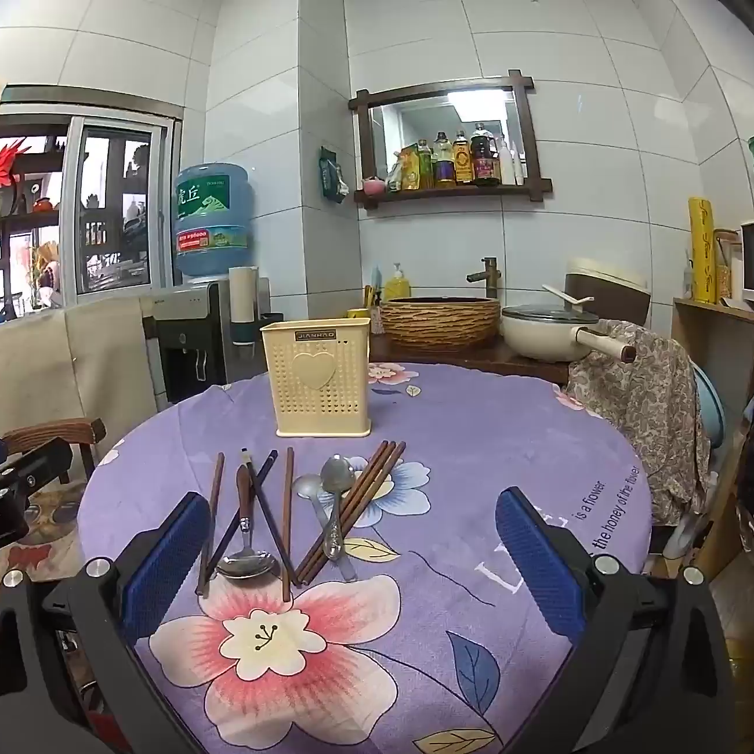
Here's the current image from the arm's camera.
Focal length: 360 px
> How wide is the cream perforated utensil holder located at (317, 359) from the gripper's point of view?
roughly 0.133 m
